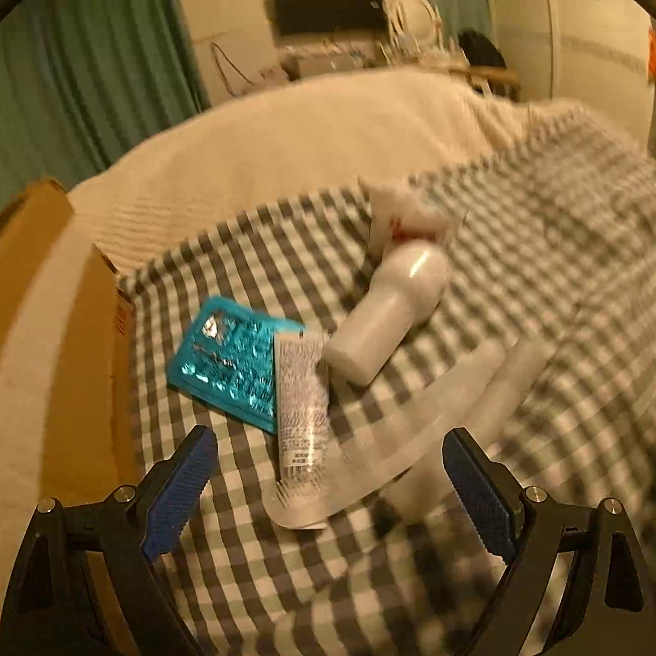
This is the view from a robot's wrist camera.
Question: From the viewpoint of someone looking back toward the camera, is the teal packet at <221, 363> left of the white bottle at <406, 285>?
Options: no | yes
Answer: no

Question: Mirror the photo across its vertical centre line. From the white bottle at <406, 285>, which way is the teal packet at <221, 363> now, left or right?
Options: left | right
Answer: right

